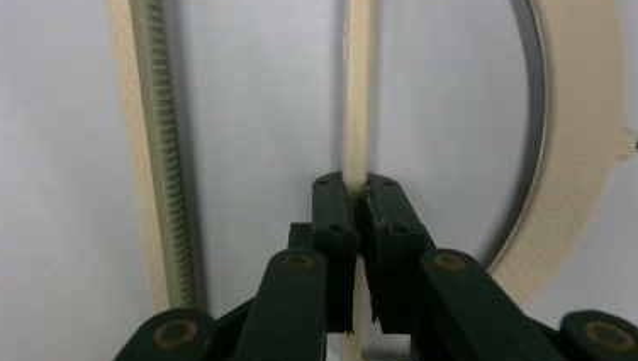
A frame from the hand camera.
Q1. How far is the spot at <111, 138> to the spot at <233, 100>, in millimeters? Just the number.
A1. 41

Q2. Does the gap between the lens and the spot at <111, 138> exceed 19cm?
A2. no

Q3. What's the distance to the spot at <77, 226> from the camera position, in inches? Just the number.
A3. 4.9

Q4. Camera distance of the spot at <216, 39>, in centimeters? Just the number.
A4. 10.4

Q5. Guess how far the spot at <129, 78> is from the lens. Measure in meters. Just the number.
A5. 0.084

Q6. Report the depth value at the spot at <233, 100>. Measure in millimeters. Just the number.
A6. 109

